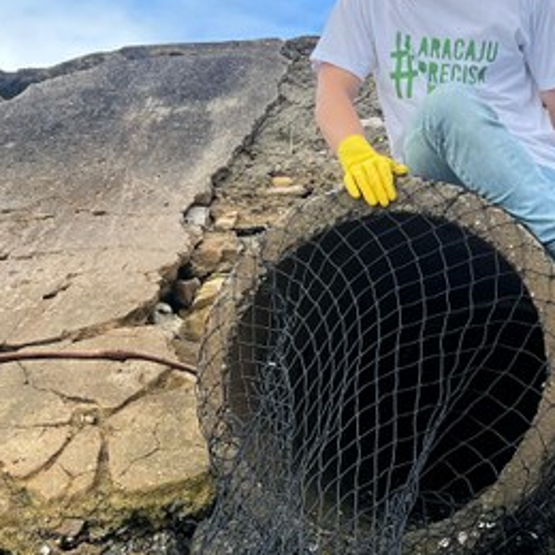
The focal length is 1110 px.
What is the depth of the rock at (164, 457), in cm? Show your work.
Opposite edges: (185, 384), (185, 513)
Actual size ≈ 34.1 cm
Apparent size = 513 − 384 = 129 px
Depth = focal length × actual size ÷ apparent size = 1110 × 34.1 ÷ 129 = 293.4 cm
